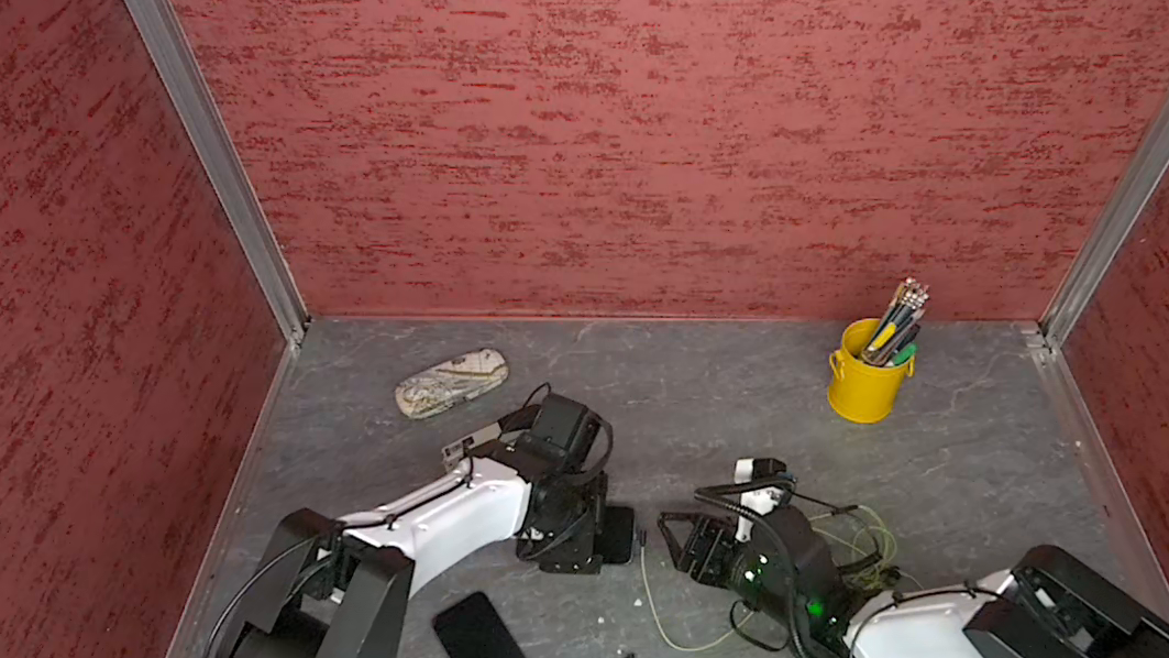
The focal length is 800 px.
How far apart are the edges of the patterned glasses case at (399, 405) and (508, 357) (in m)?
0.165
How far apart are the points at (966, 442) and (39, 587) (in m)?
1.081
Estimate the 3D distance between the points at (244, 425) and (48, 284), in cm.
41.8
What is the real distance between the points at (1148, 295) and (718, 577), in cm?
72.4
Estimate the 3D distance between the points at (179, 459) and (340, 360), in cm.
28.4
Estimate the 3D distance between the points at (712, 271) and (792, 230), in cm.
13.5
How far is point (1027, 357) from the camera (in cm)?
121.3
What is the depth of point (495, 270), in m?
1.191
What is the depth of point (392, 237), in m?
1.144
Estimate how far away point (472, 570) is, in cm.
97.2
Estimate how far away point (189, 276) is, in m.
0.985
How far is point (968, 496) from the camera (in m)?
1.048
